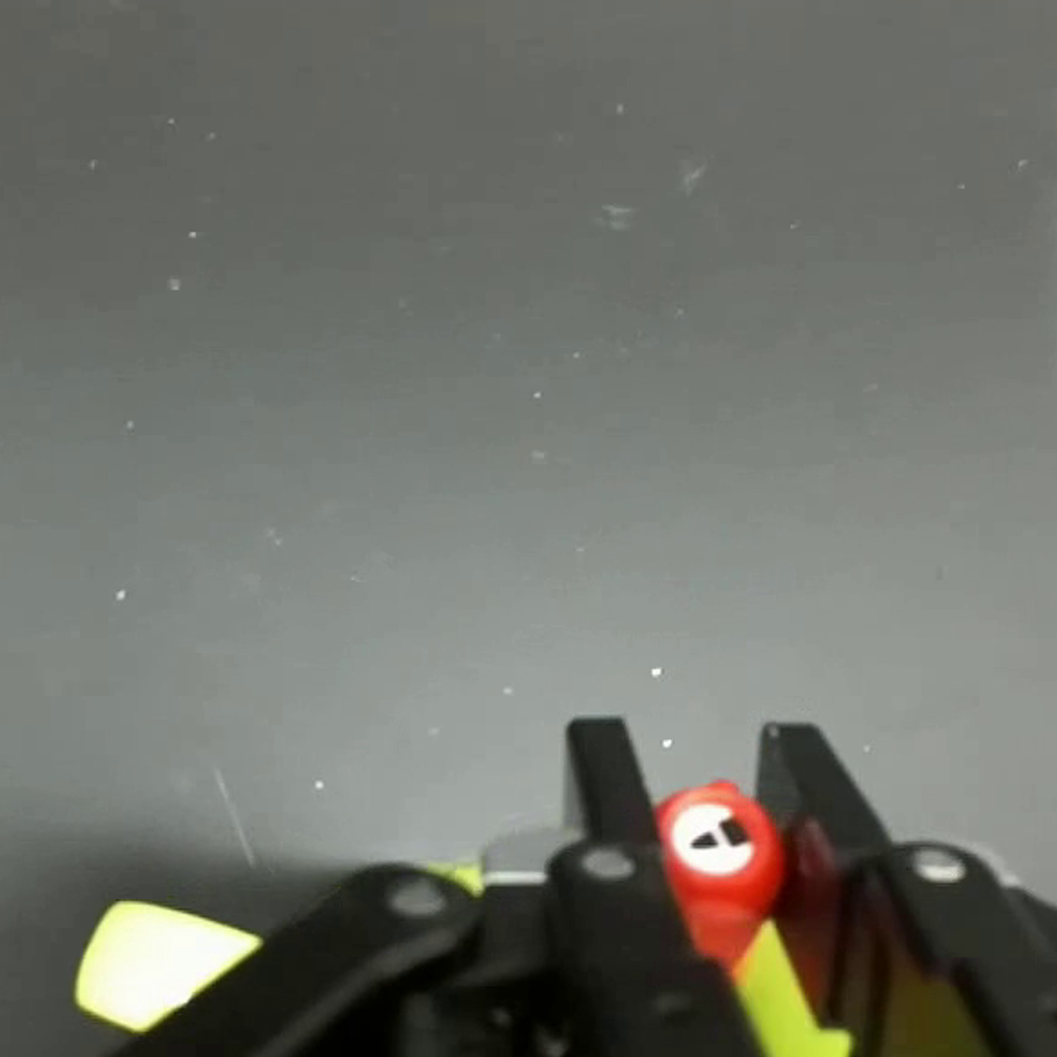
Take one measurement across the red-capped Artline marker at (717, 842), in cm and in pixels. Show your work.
Actual size: about 1.8 cm
Opposite edges: (695, 787), (755, 933)
Apparent size = sqrt((755 - 695)^2 + (933 - 787)^2) = 158 px
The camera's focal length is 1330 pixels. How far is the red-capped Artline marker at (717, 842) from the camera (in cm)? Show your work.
Depth = focal length * actual size / apparent size = 1330 * 1.8 / 158 = 15.2 cm
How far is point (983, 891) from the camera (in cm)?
12.4
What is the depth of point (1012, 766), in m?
0.357
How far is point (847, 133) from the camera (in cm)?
37.2
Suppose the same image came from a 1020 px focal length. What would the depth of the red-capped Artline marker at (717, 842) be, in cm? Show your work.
Depth = focal length * actual size / apparent size = 1020 * 1.8 / 158 = 11.6 cm
